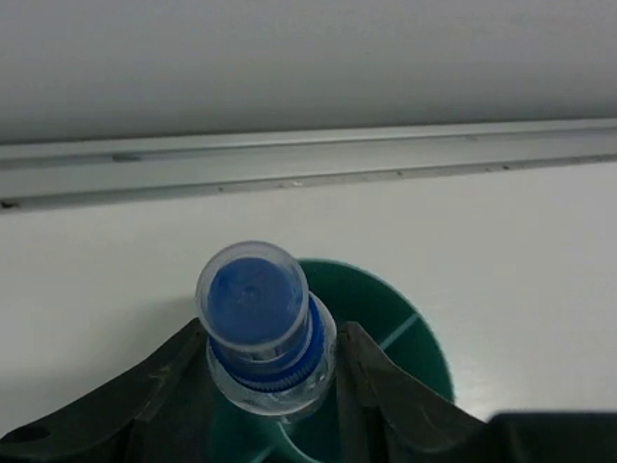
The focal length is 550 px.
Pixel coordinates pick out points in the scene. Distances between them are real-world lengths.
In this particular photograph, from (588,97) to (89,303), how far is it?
19.43 inches

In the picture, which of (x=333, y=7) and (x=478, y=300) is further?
(x=478, y=300)

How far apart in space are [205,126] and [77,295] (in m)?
0.175

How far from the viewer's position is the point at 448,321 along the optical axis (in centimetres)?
41.0

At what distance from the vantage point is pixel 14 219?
348 millimetres

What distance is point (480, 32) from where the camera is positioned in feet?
1.383

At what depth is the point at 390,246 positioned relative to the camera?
0.420m

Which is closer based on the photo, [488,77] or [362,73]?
[362,73]

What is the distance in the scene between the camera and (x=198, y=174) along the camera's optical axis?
41.3 centimetres

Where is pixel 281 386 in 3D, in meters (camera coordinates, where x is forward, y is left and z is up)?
(0.123, 0.006, -0.035)

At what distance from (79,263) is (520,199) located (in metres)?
0.355

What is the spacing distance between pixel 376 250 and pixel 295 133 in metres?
0.119

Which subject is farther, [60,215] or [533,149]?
[533,149]

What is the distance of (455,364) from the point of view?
398mm

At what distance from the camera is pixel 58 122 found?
15.66 inches

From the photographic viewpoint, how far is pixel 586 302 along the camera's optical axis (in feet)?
1.486

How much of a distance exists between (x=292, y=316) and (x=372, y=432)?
0.035 metres

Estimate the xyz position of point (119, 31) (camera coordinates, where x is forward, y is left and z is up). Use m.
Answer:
(0.336, 0.114, 0.121)

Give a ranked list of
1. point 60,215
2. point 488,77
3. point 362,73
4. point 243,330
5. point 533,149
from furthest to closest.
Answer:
point 533,149
point 488,77
point 362,73
point 60,215
point 243,330

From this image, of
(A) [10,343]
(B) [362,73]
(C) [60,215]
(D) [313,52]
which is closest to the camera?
(A) [10,343]

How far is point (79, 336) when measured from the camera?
33.3cm

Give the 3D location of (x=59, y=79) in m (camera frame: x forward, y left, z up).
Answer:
(0.360, 0.163, 0.099)
